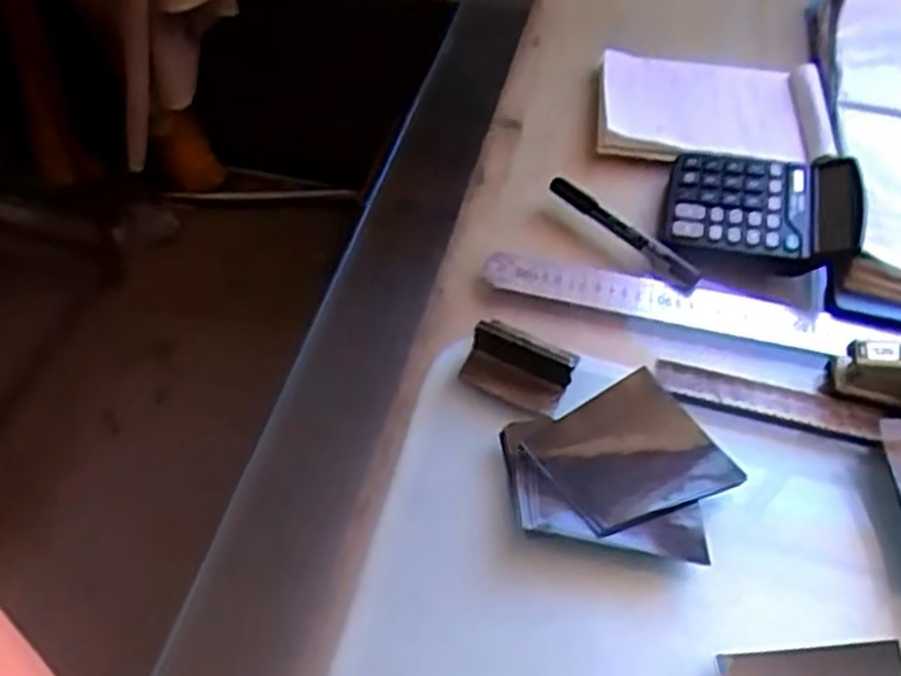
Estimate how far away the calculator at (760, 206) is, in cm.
69.5
